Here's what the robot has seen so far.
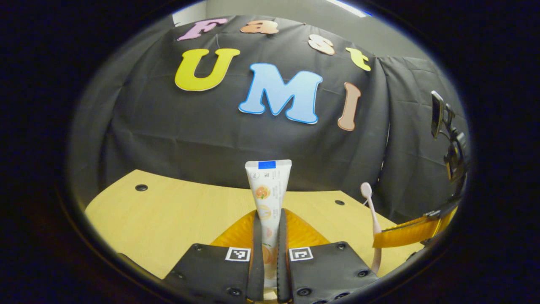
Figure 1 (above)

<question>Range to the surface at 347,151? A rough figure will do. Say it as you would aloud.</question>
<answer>seven hundred fourteen millimetres</answer>
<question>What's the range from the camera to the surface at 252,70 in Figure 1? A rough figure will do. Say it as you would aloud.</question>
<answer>five hundred sixty-three millimetres</answer>
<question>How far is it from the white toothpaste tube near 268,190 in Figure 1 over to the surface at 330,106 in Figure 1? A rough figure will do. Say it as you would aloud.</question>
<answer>seven hundred twenty-five millimetres</answer>
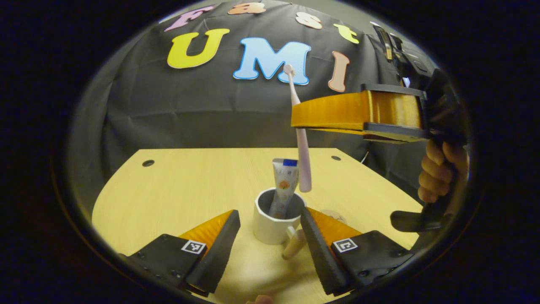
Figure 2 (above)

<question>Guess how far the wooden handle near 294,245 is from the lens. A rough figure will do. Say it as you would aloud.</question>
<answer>one hundred fifty-eight millimetres</answer>
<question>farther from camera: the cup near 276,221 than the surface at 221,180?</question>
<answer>no</answer>
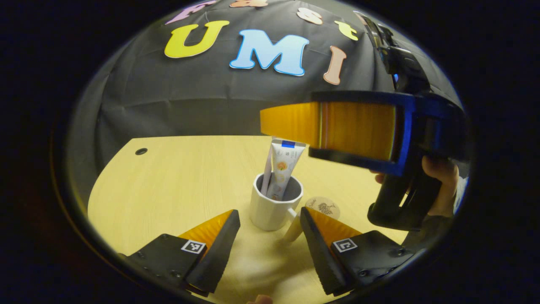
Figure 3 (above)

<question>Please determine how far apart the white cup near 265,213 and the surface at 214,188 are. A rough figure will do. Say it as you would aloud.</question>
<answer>one hundred seventy-five millimetres</answer>
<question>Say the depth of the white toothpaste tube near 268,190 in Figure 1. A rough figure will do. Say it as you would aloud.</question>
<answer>one hundred seven millimetres</answer>
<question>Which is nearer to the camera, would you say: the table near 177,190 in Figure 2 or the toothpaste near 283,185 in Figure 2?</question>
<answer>the toothpaste</answer>
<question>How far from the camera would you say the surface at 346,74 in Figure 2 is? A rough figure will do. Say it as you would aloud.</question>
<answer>six hundred two millimetres</answer>
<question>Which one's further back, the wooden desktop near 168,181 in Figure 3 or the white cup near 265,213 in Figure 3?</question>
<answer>the wooden desktop</answer>
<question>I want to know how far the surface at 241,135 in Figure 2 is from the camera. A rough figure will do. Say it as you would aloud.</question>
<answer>six hundred eighty-six millimetres</answer>
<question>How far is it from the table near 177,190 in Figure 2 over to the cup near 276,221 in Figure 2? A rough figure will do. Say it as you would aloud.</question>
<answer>three hundred nine millimetres</answer>
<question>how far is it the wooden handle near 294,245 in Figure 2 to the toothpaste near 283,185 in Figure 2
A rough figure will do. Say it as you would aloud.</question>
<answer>one hundred ten millimetres</answer>
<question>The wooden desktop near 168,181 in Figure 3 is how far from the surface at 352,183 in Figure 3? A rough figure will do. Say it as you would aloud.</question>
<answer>six hundred twenty-one millimetres</answer>
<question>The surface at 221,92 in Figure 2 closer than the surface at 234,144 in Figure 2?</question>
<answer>yes</answer>
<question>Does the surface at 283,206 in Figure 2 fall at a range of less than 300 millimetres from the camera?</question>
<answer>yes</answer>
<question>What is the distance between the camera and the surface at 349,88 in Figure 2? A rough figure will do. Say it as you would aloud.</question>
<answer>six hundred forty millimetres</answer>
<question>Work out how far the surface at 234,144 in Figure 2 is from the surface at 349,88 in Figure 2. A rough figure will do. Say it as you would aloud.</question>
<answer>eight hundred eight millimetres</answer>
